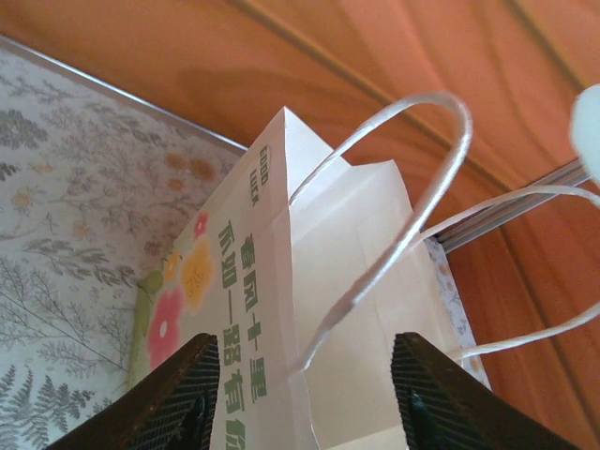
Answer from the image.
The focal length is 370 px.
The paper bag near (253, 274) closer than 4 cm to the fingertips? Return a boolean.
False
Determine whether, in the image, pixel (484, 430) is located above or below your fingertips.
Below
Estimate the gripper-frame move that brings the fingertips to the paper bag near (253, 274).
2.7 cm to the left, 3.6 cm down, 8.8 cm forward
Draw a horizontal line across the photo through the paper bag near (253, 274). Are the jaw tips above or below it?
Below
